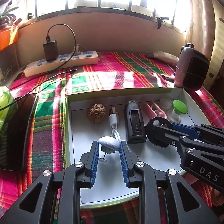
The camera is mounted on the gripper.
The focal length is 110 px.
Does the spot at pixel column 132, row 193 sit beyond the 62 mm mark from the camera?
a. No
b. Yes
b.
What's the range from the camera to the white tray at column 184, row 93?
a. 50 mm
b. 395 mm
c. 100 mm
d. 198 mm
d.
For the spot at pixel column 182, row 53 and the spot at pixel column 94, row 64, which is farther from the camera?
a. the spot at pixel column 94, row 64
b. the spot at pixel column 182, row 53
a.
